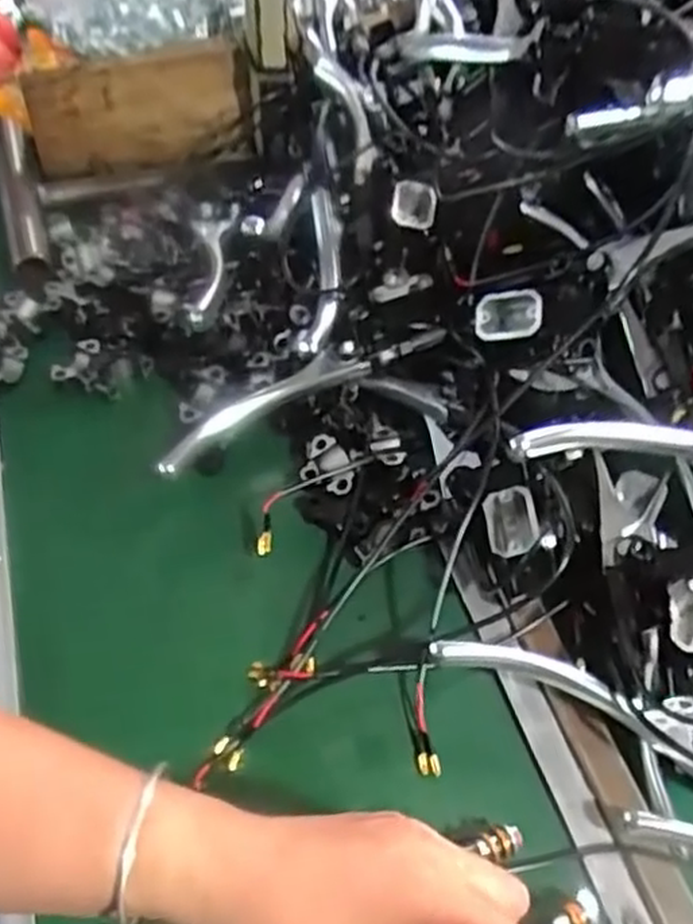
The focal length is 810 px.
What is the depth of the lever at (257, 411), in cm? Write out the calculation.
Edge pixels: (155, 470), (366, 361)
True span ≈ 14.7 cm
Span in pixels = √((366 - 155)² + (470 - 361)²) = 237 px
Distance = focal length · true span / span in pixels = 810 · 14.7 / 237 = 50.2 cm
